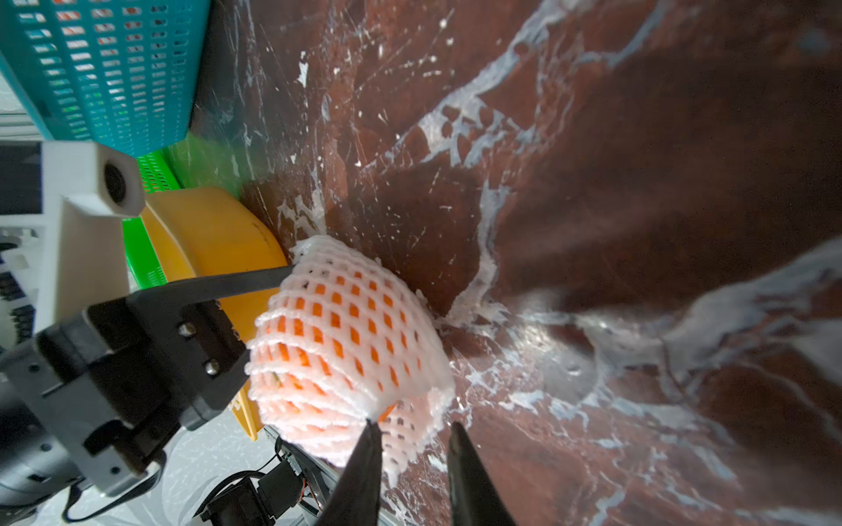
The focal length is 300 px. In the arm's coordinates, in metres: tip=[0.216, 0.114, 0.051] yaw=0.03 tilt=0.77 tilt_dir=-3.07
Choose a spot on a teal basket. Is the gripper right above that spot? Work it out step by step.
Teal basket: at (98, 61)
Where the gripper would land: (490, 354)
Offset right in the image: about -0.243 m
Offset up in the image: about 0.105 m
Image right, in the arm's axes = (cos(yaw), sin(yaw)) = (cos(0.03), sin(0.03)) = (1.000, 0.030)
Image up, in the arm's axes = (-sin(yaw), cos(yaw)) = (-0.030, 1.000)
Move = offset right * image right + offset up * image up = -0.243 * (1.000, 0.030) + 0.105 * (-0.030, 1.000) = (-0.246, 0.098) m
Goal = tip + move = (0.216, 0.114) + (-0.246, 0.098) = (-0.030, 0.212) m
Distance to move = sqrt((-0.246)^2 + 0.098^2) = 0.265 m
Lined up (within 0.02 m)? 0.265 >= 0.02, so no
